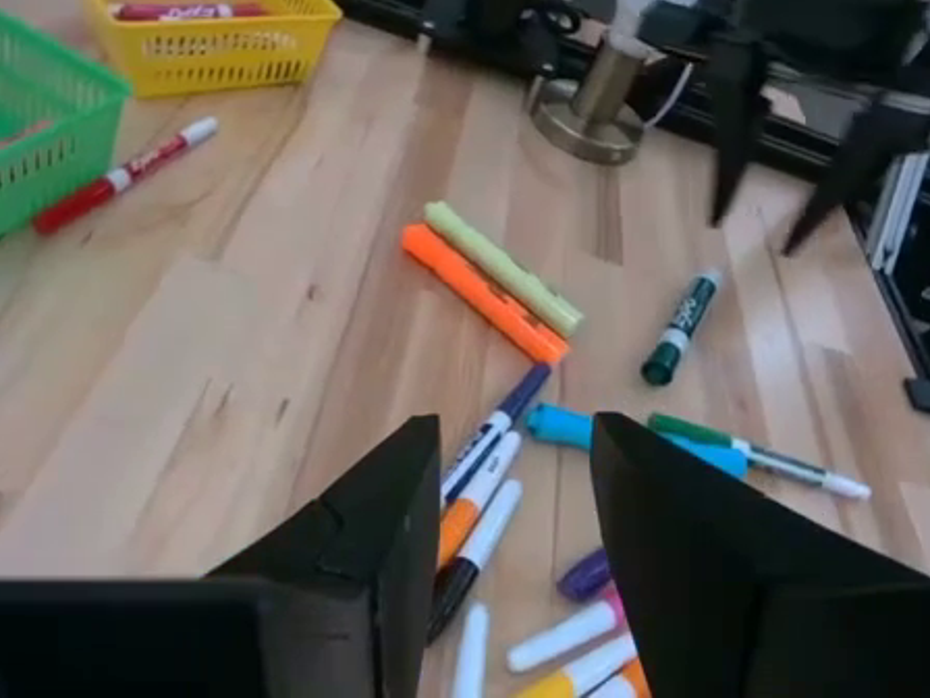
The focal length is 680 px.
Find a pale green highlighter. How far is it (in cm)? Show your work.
Position in the image: (503, 262)
Edge pixels: (425, 205), (576, 328)
Span in pixels = √((576 - 425)² + (328 - 205)²) = 195 px
True span ≈ 12.1 cm
Depth = focal length · true span / span in pixels = 680 · 12.1 / 195 = 42.2 cm
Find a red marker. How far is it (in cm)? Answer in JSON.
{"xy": [127, 175], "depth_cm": 37.4}
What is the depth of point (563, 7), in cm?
58.0
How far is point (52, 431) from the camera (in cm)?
27.8
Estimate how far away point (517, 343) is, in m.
0.383
